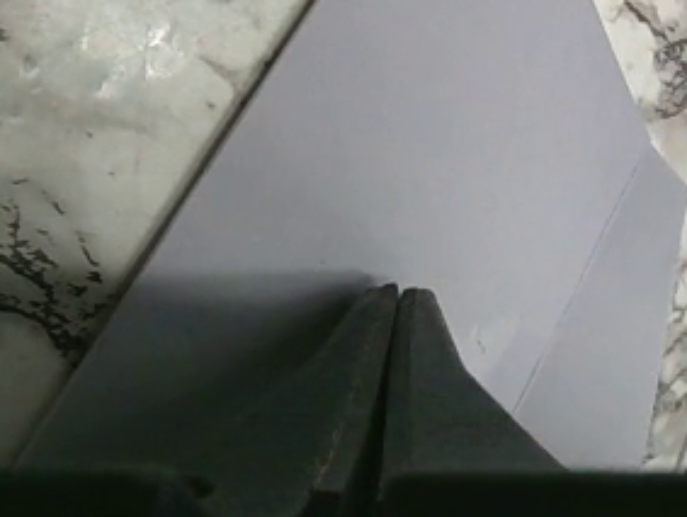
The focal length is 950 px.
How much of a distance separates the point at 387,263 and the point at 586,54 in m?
0.07

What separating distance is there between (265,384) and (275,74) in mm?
45

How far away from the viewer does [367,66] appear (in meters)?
0.14

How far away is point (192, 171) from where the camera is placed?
119 mm

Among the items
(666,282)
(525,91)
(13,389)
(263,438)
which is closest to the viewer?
(263,438)

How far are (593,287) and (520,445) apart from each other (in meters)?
0.14

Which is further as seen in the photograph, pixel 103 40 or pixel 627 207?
pixel 627 207

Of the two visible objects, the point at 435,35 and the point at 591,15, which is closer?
the point at 435,35

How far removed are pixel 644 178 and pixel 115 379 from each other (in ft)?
0.47

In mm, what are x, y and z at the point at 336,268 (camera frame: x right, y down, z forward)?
(-1, 1, 143)

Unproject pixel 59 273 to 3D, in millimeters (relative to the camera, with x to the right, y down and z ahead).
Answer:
(-31, 1, 109)

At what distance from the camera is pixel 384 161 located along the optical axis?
144 mm

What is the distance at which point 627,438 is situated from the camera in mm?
261

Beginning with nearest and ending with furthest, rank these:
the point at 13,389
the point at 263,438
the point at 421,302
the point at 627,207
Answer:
the point at 263,438 → the point at 13,389 → the point at 421,302 → the point at 627,207

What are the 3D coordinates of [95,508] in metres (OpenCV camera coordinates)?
(-0.008, 0.008, 0.034)

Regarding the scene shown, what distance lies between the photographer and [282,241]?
0.435ft

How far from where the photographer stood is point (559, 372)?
21.3 cm

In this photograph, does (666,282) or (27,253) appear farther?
(666,282)

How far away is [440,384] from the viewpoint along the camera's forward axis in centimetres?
10.2

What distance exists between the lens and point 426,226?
157 mm

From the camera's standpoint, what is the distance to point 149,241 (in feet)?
0.39

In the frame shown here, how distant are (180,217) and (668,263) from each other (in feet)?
0.54
